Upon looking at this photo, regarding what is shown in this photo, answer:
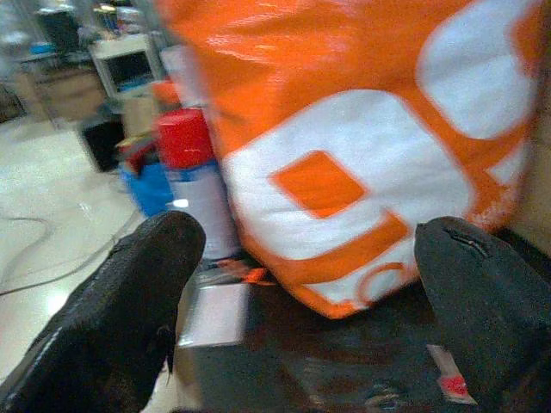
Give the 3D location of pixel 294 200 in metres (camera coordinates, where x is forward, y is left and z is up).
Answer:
(0.285, -0.014, 0.005)

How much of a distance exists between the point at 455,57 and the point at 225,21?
0.164 meters

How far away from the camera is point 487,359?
0.225ft

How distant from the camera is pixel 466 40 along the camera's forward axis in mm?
245

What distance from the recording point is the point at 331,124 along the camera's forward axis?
0.256 meters

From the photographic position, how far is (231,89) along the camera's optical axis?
26.1 cm

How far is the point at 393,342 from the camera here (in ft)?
1.057

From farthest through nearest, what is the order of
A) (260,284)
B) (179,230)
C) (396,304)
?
(260,284)
(396,304)
(179,230)

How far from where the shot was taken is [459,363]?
79 millimetres

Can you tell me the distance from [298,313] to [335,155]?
18.5 cm

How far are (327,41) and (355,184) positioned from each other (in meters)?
0.107

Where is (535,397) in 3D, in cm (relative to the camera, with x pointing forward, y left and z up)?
(5.9, -4.4, -3.2)

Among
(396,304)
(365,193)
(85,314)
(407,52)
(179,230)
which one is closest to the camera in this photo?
(85,314)

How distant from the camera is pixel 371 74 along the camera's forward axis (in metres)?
0.243

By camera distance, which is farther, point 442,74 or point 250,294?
point 250,294

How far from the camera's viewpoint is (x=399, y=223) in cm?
30.5

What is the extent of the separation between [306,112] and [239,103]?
5.1 cm

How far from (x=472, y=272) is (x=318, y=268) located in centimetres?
24.9

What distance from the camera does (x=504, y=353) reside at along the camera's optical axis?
6.3 centimetres

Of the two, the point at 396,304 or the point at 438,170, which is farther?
the point at 396,304

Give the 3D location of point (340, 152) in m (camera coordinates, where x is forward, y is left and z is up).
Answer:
(0.266, -0.048, 0.041)

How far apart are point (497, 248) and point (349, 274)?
254mm
